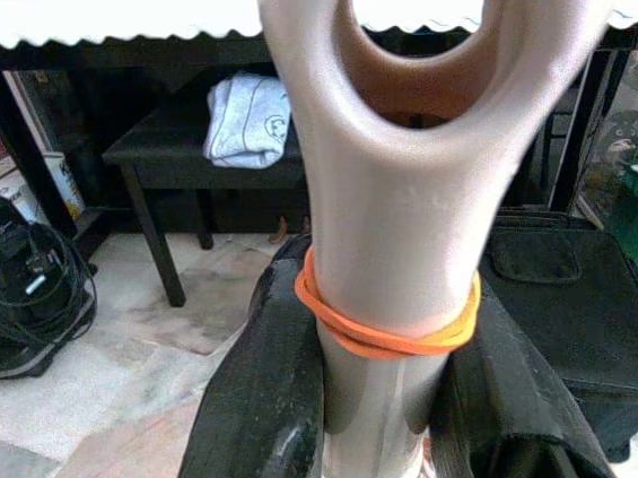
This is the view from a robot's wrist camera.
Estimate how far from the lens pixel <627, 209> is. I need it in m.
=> Somewhere near 1.116 m.
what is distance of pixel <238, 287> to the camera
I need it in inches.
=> The depth is 47.6 in.
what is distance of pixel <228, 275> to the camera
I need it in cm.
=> 124.9 cm.
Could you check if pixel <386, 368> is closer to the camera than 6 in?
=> Yes
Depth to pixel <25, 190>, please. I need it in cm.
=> Maybe 119.3 cm.
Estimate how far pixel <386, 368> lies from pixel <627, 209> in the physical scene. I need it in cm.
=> It's about 130.4 cm.
